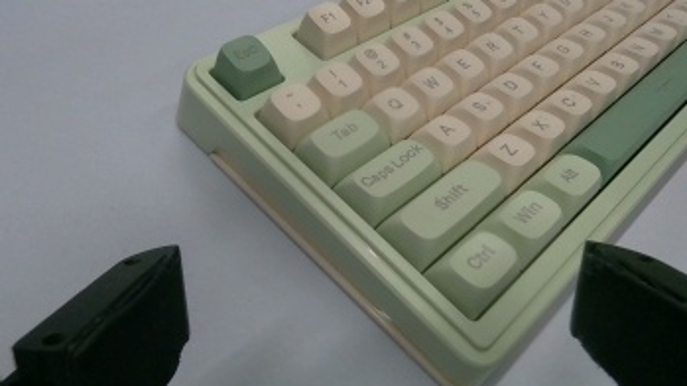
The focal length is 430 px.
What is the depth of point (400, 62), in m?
0.157
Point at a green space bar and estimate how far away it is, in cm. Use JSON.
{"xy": [617, 134], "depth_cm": 14.9}
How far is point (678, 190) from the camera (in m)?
0.170
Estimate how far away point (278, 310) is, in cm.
13.2
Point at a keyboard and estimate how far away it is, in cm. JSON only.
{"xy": [449, 134], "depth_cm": 14.2}
